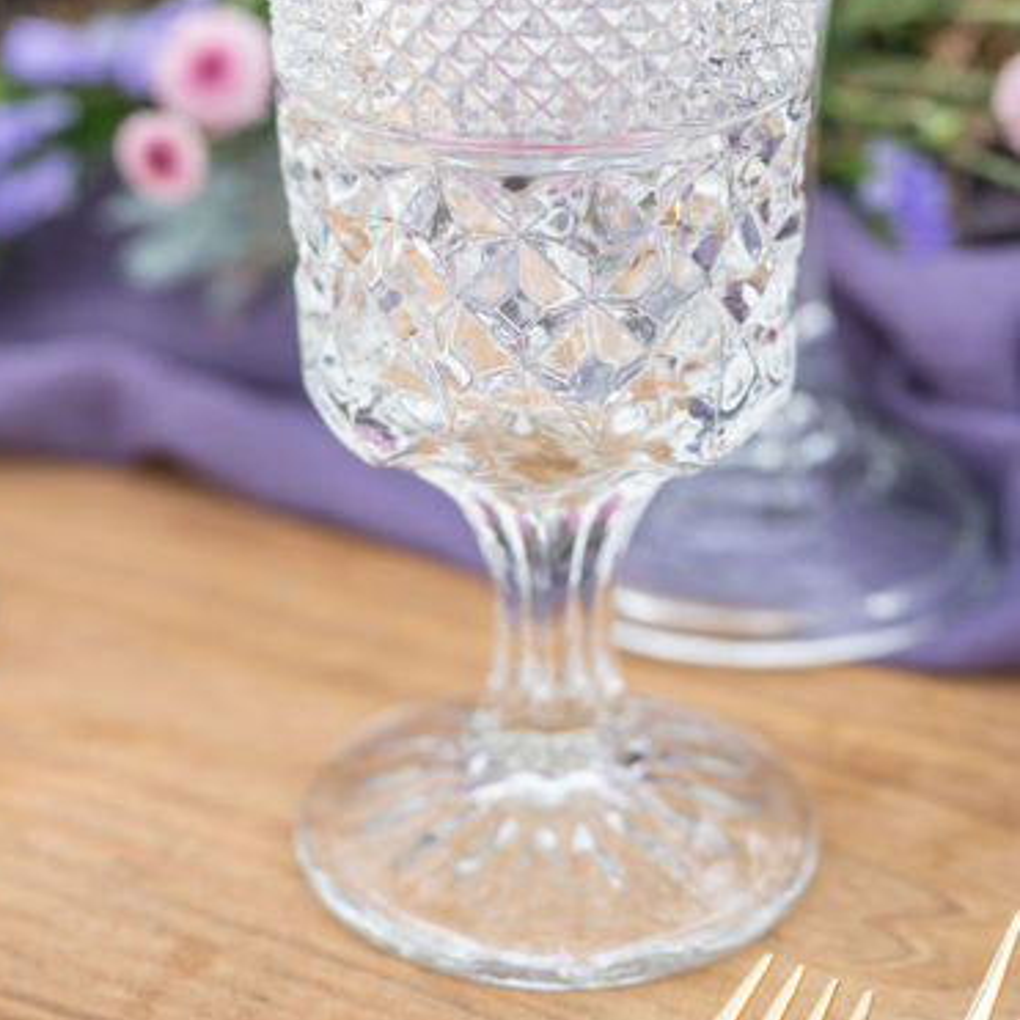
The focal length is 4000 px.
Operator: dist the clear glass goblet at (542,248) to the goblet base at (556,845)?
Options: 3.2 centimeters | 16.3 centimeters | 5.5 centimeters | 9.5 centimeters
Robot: 9.5 centimeters
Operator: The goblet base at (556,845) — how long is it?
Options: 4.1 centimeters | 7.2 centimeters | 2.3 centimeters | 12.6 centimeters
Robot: 7.2 centimeters
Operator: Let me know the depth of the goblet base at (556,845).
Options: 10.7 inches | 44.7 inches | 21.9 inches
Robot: 21.9 inches
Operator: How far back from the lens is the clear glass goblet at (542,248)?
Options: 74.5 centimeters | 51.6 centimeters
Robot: 51.6 centimeters
